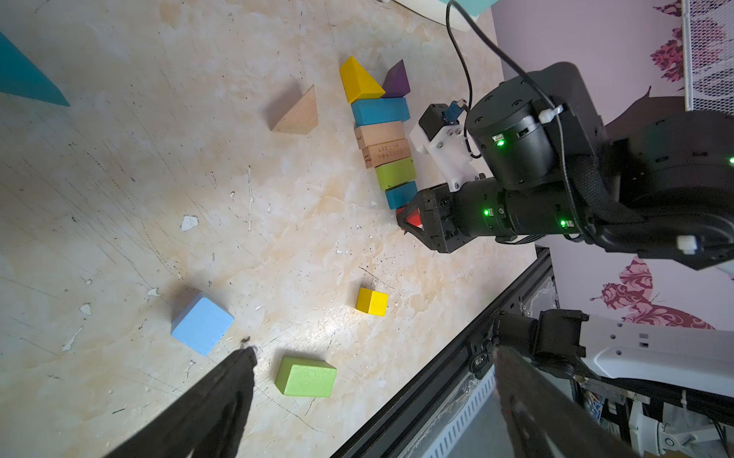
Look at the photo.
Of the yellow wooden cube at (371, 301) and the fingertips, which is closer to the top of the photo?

The yellow wooden cube at (371, 301) is closer to the top edge than the fingertips.

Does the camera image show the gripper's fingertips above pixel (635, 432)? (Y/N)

Y.

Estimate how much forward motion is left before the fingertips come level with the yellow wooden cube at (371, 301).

The yellow wooden cube at (371, 301) is 158 mm ahead.

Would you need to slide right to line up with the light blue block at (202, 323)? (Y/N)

N

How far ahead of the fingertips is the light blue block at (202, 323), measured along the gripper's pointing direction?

Approximately 75 mm.

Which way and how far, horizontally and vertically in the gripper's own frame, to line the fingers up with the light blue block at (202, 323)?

To center the light blue block at (202, 323) on the tool axis, the gripper moves 124 mm left and 63 mm down.

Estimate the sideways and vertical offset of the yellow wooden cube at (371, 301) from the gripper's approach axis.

In gripper coordinates, pointing the fingers straight at the yellow wooden cube at (371, 301) calls for a shift of 2 mm right and 121 mm down.

